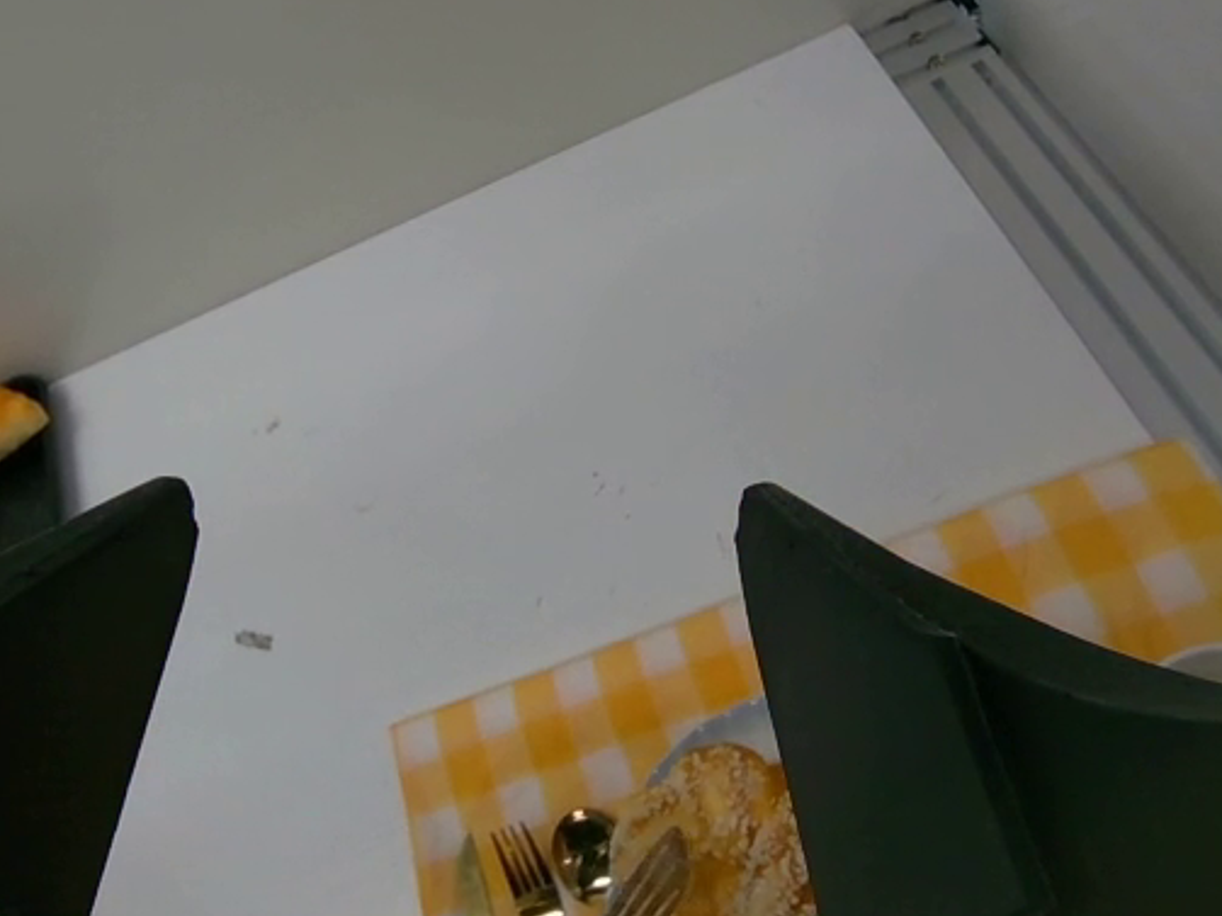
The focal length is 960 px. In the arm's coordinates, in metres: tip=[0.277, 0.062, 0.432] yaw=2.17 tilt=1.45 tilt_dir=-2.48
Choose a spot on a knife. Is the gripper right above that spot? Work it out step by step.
Knife: pixel (472, 897)
Going straight down, the gripper lands at: (817, 833)
Offset right in the image: about -0.183 m
Offset up in the image: about -0.027 m
Image right, in the arm's axes = (cos(yaw), sin(yaw)) = (cos(2.17), sin(2.17)) = (-0.564, 0.826)
Image up, in the arm's axes = (-sin(yaw), cos(yaw)) = (-0.826, -0.564)
Move = offset right * image right + offset up * image up = -0.183 * (-0.564, 0.826) + (-0.027) * (-0.826, -0.564) = (0.126, -0.136) m
Goal = tip + move = (0.277, 0.062) + (0.126, -0.136) = (0.403, -0.074) m
Length of the move = sqrt(0.126^2 + (-0.136)^2) = 0.185 m
Lined up (within 0.02 m)? 0.185 >= 0.02, so no
